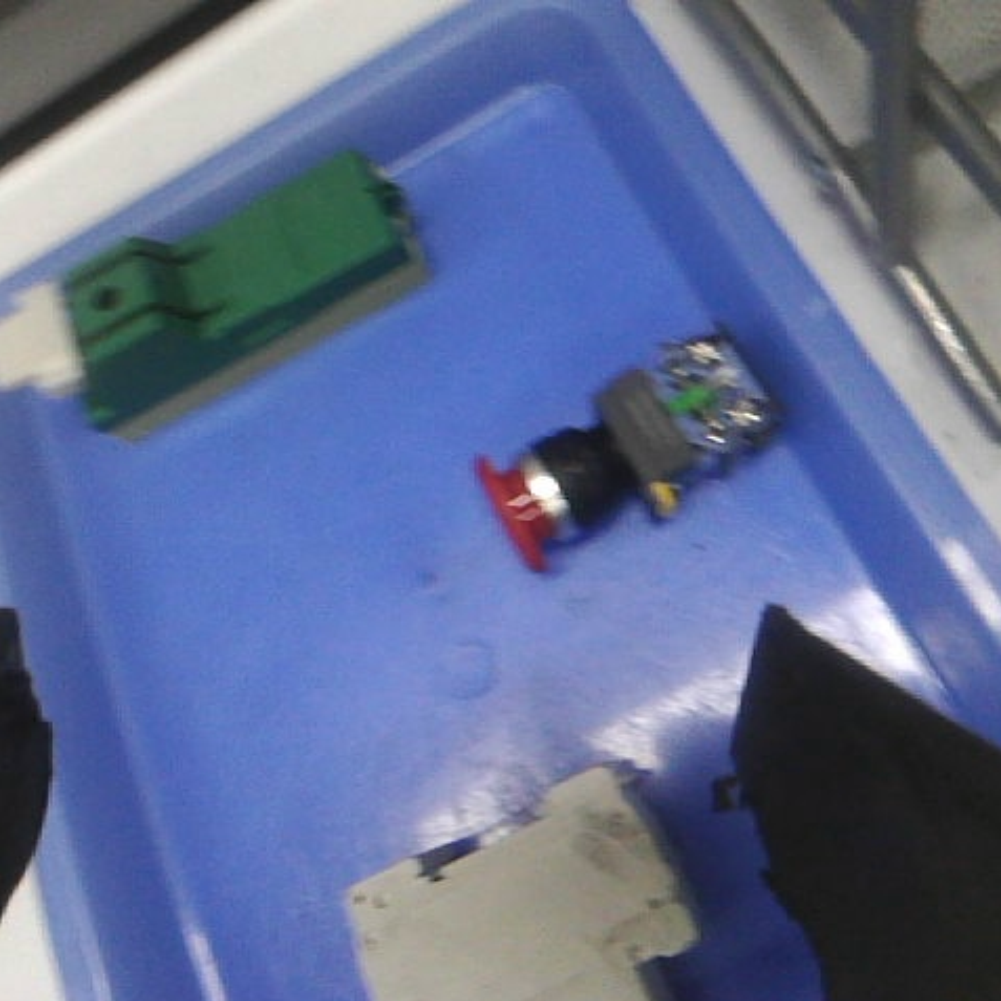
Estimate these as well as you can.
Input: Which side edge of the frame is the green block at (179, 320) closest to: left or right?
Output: left
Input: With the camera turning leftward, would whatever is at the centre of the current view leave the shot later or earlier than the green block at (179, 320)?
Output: earlier
